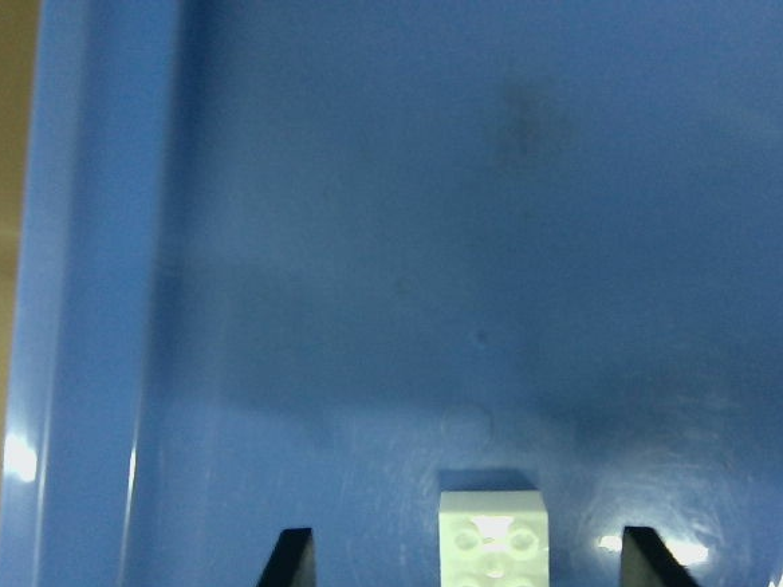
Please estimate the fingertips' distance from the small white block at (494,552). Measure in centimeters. 3.1 centimeters
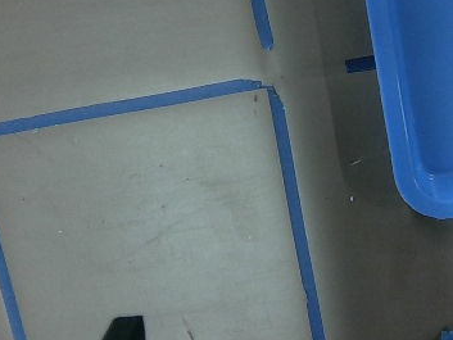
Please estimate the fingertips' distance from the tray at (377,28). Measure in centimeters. 27.7 centimeters
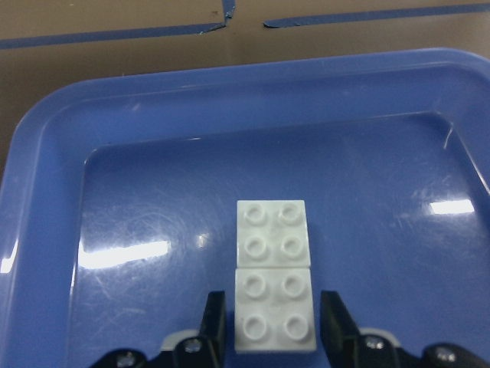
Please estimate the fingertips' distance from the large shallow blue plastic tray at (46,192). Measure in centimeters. 12.2 centimeters
